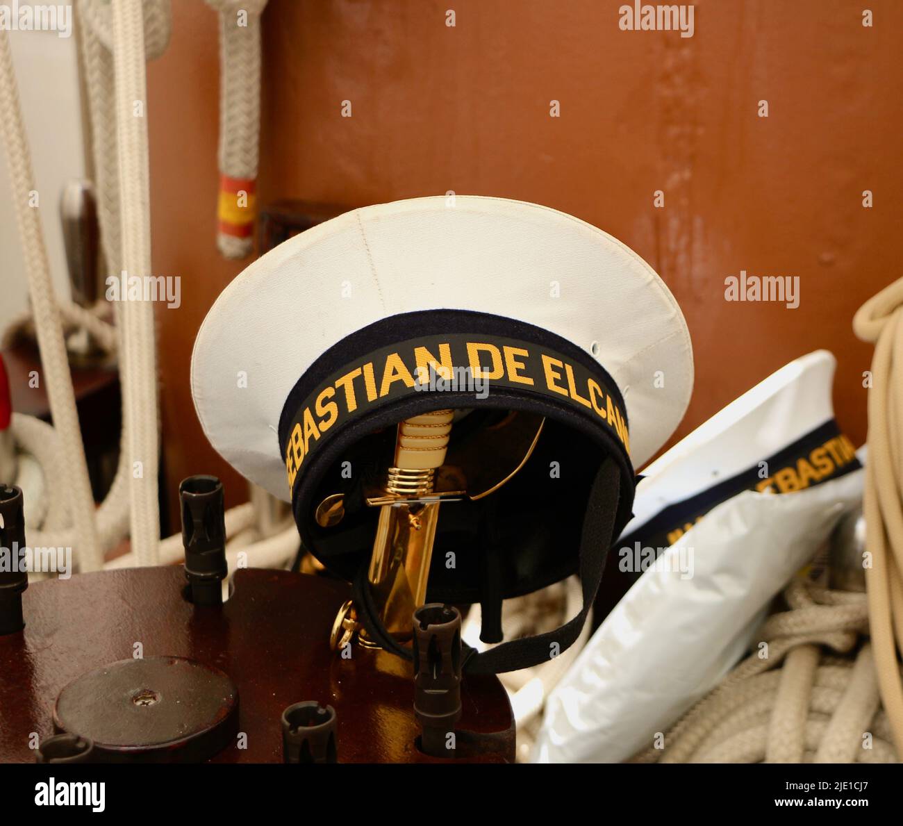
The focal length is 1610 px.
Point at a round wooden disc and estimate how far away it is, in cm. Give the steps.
Position in the image: (151, 711)
Edge pixels: (53, 708), (235, 711)
Size in the image = sqrt((235 - 53)^2 + (711 - 708)^2) = 182 px
True size ≈ 9.4 cm
Distance = focal length * true size / size in the image = 1610 * 9.4 / 182 = 83.2 cm
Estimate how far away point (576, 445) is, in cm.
95.6
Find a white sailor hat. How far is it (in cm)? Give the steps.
Position in the image: (473, 319)
Edge pixels: (195, 358), (686, 394)
Size in the image = sqrt((686 - 195)^2 + (394 - 358)^2) = 492 px
True size ≈ 26.6 cm
Distance = focal length * true size / size in the image = 1610 * 26.6 / 492 = 87.0 cm
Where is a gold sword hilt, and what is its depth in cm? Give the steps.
Position in the image: (403, 529)
Edge pixels: (373, 647), (434, 412)
Size in the image = sqrt((434 - 373)^2 + (647 - 412)^2) = 243 px
True size ≈ 13.6 cm
Distance = focal length * true size / size in the image = 1610 * 13.6 / 243 = 90.1 cm
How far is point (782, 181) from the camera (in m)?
1.135
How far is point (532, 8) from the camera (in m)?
1.182
